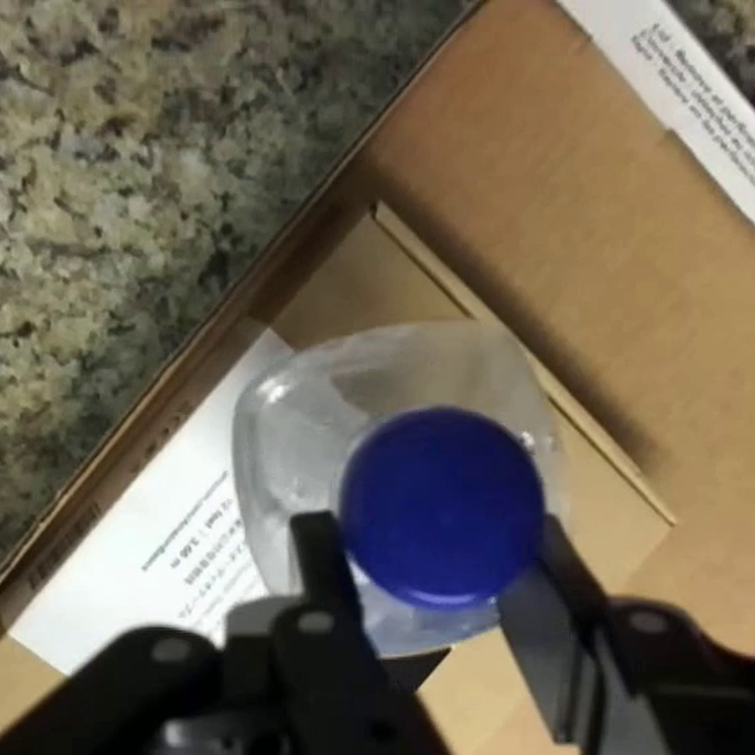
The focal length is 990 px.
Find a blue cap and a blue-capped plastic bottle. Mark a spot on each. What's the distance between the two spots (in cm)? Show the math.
Blue cap: pixel (441, 506), depth ~ 15.3 cm
Blue-capped plastic bottle: pixel (392, 429), depth ~ 15.7 cm
Gap across the image ~ 1.4 cm
Depth gap = 15.7 - 15.3 = 0.4 cm
Straight-line distance = sqrt(gap across the image**2 + depth gap**2) = sqrt(1.4**2 + 0.4**2) = 1.5 cm
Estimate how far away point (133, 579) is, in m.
0.326
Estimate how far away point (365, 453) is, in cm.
15.7
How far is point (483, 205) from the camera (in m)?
0.349
